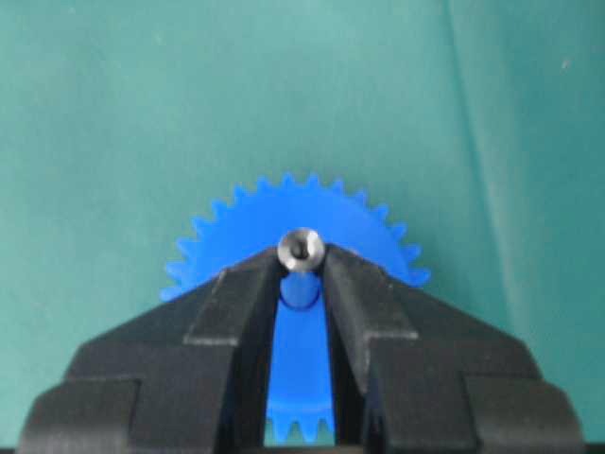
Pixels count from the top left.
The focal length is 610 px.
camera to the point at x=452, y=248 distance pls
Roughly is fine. 23 cm
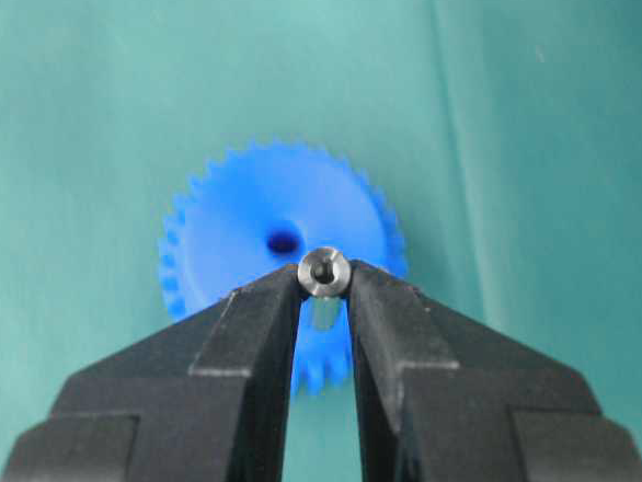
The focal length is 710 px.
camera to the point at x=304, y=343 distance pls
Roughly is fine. 23 cm
